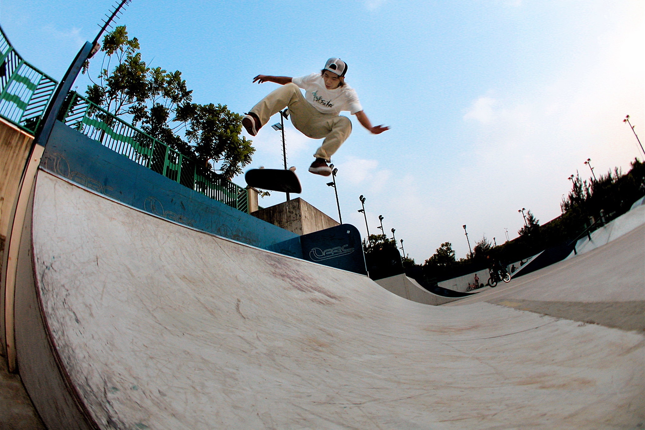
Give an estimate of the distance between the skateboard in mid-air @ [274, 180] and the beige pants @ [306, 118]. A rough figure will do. 1.0 m
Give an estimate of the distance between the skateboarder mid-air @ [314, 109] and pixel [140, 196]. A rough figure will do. 3.9 m
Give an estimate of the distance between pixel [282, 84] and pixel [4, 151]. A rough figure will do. 3.6 m
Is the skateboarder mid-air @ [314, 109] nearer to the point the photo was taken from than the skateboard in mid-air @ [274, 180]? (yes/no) yes
